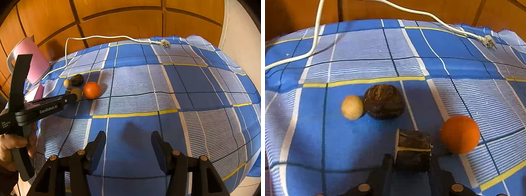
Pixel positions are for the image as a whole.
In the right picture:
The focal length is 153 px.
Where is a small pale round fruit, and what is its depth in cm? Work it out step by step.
Position in the image: (352, 107)
Edge pixels: (349, 95), (354, 120)
Size in the image = √((354 - 349)² + (120 - 95)²) = 25 px
Real size ≈ 2.4 cm
Depth = focal length · real size / size in the image = 153 · 2.4 / 25 = 14.7 cm
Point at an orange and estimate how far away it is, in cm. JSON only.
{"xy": [460, 134], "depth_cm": 13.3}
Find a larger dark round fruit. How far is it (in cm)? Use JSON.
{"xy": [384, 101], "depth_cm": 14.7}
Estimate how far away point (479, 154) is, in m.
0.156
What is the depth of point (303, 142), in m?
0.122
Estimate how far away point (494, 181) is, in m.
0.139
